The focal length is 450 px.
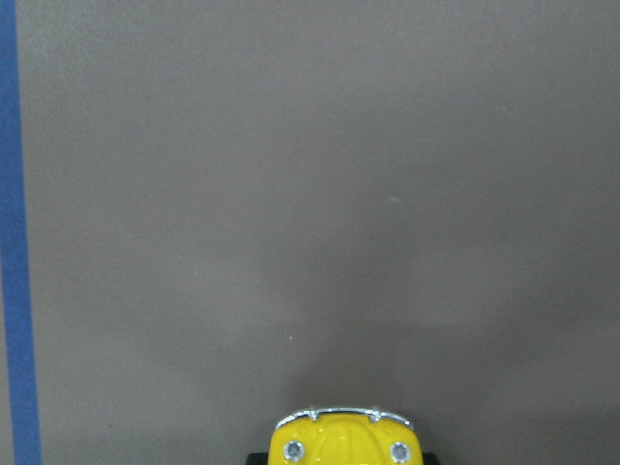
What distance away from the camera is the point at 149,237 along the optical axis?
0.544 feet

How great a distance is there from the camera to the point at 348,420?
138mm

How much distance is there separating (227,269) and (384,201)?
63mm

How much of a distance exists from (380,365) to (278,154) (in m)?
0.086

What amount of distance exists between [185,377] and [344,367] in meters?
0.059

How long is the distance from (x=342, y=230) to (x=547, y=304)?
3.16 inches

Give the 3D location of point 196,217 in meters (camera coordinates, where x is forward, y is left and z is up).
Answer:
(0.165, 0.042, 0.006)

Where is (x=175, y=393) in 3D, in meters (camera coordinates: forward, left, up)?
(0.168, 0.050, -0.059)

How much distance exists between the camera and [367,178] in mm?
164

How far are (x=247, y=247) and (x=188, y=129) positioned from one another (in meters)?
0.048

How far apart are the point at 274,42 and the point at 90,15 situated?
0.068 metres

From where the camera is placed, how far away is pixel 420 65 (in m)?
0.162

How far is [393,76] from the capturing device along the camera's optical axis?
0.162 meters

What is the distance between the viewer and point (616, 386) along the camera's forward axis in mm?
166

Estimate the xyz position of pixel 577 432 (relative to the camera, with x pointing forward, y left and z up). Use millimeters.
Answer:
(167, -100, -74)

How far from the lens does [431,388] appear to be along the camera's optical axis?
16.7cm

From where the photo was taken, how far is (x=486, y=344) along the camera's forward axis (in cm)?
16.6

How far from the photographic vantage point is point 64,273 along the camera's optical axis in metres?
0.167
